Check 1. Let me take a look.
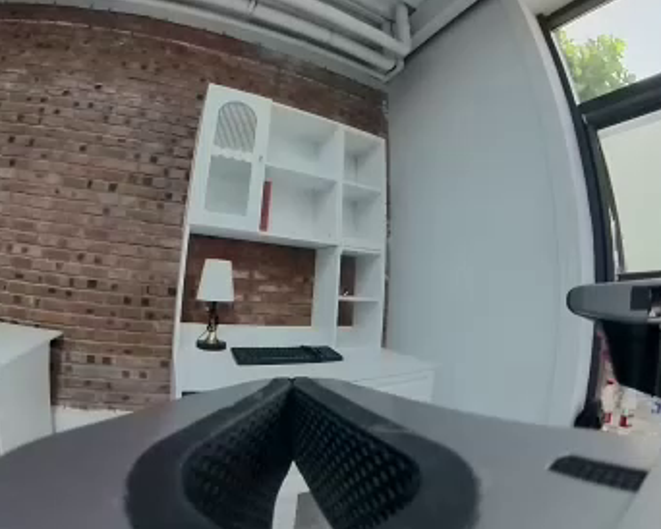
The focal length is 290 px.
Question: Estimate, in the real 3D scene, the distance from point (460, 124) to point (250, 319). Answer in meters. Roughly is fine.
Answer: 1.6

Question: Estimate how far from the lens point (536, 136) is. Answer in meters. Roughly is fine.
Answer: 1.2

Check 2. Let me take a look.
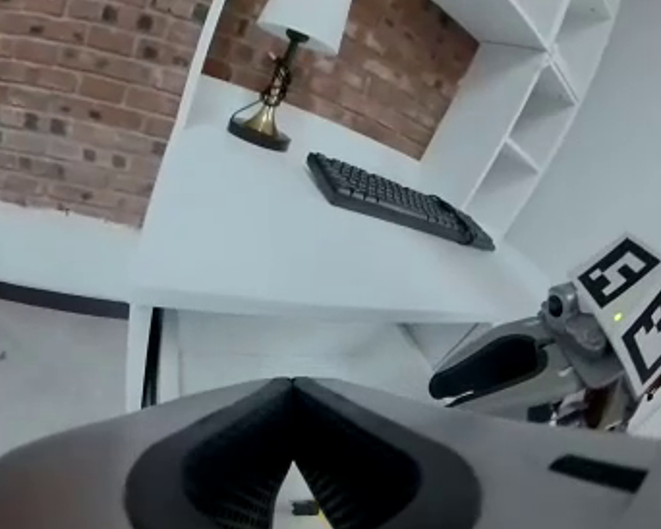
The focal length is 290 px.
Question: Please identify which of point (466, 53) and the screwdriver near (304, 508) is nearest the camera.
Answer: screwdriver near (304, 508)

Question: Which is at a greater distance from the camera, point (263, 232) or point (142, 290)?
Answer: point (263, 232)

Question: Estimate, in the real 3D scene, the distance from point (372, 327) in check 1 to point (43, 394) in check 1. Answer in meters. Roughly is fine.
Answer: 1.6

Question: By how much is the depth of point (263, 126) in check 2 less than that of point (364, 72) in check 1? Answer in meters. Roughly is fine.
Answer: 1.4

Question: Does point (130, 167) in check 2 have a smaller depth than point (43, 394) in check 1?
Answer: Yes.

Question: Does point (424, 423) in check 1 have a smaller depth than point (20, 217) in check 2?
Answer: Yes.

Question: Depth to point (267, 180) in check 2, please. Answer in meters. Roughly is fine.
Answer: 0.4

